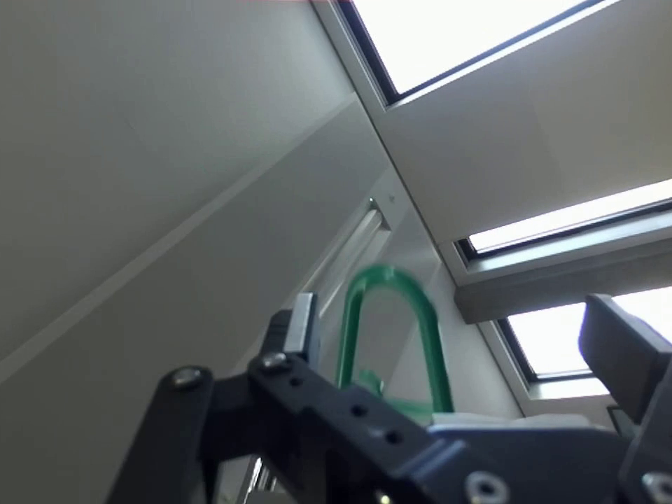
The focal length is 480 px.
> Tell me how far into the scene the surface at <212, 32> sits, measured from the camera.
Around 239 cm.
> Tell me how far into the scene the surface at <563, 190> sits, measured from the camera.
Around 330 cm.
> Tell me how far into the scene the surface at <262, 330> sits, measured from the camera.
Around 155 cm.
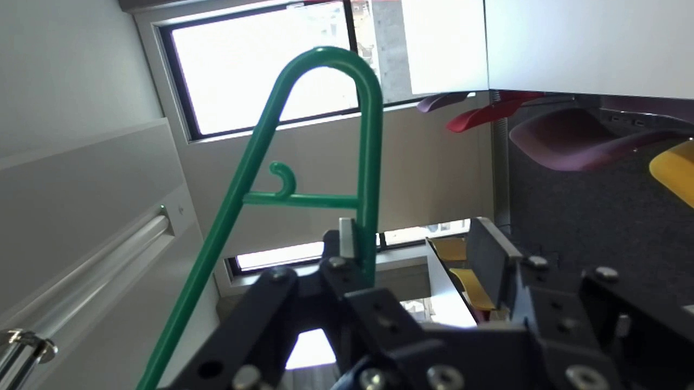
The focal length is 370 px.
> Tell me how far into the scene the surface at <51, 292> sits, measured from the camera.
Around 125 cm.
> Tell me how far into the scene the surface at <398, 18> sits, measured from the camera.
Around 333 cm.
> Tell me how far into the scene the surface at <508, 144> sits, measured from the camera.
Around 316 cm.
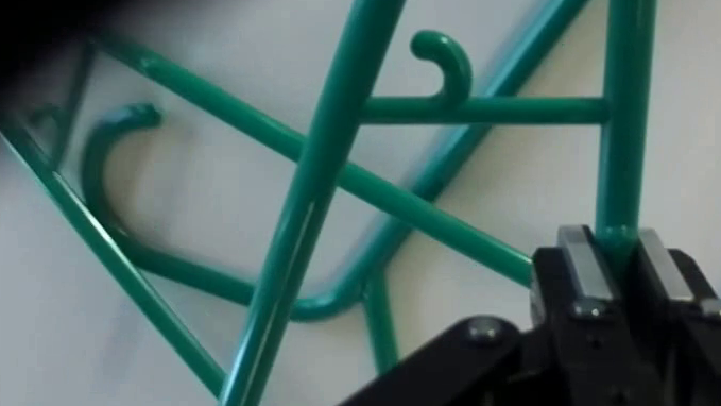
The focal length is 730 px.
> Tell me how far into the scene the surface at <651, 190> sits, measured from the camera.
Around 20 cm.
> Tell me how far into the scene the surface at <441, 165> sits, measured from the camera.
Around 22 cm.
> Tell me how far into the scene the surface at <448, 7> sits, measured from the camera.
Around 22 cm.
